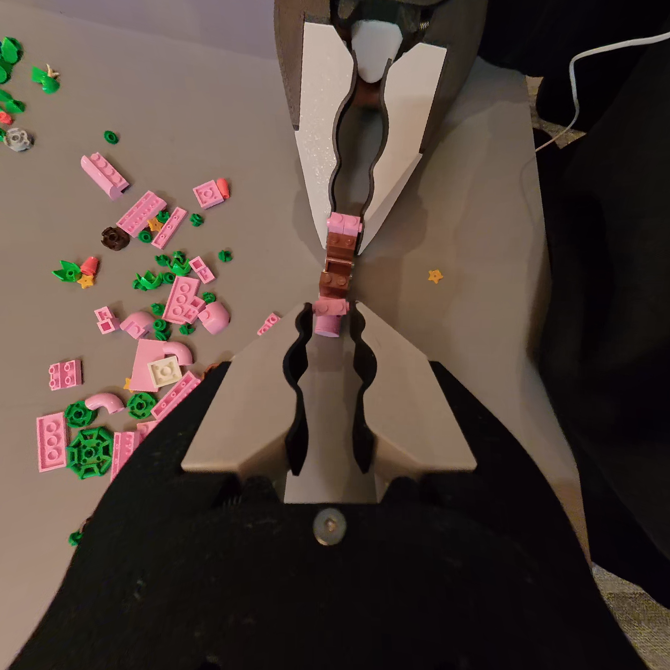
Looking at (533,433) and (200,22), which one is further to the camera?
(200,22)

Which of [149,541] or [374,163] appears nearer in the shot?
[149,541]

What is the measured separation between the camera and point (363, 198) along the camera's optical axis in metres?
0.205

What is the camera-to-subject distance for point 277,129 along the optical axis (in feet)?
0.697

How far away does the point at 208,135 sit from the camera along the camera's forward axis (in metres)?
0.210

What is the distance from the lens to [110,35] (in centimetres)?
22.2

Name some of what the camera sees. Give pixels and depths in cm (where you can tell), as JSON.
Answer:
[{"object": "grey table", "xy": [453, 217], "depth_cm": 20.4}, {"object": "white cable", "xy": [614, 46]}]

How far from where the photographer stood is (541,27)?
7.88 inches

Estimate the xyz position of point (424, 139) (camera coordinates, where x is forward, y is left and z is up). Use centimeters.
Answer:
(14.4, -4.6, 10.0)

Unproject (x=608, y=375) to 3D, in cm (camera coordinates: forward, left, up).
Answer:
(14.4, -14.0, -2.1)

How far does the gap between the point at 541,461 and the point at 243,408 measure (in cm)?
19.2

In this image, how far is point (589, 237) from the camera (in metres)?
0.169

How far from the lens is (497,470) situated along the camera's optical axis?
6.3 cm

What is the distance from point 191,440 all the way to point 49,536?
0.600 ft

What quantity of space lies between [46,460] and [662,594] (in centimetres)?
38.2

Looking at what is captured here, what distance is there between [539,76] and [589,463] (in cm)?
30.1

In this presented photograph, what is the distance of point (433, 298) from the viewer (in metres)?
0.193

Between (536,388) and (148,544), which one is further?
(536,388)
